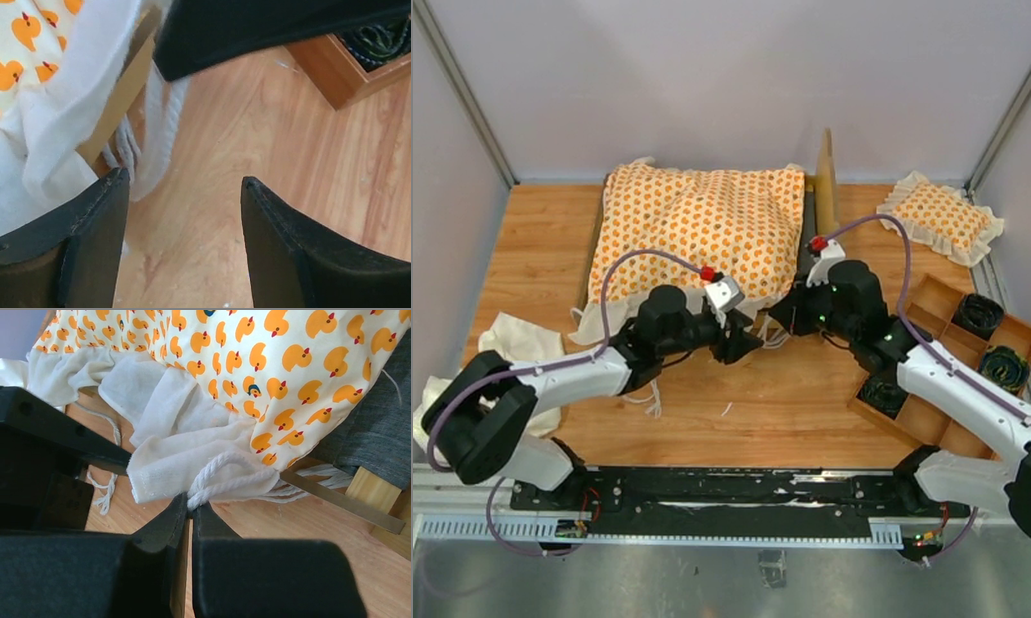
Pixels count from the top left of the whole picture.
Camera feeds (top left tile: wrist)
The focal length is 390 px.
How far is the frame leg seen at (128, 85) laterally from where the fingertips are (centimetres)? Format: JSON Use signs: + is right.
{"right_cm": -3.6}
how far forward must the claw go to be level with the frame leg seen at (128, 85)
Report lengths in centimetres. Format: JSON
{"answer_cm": 9.0}
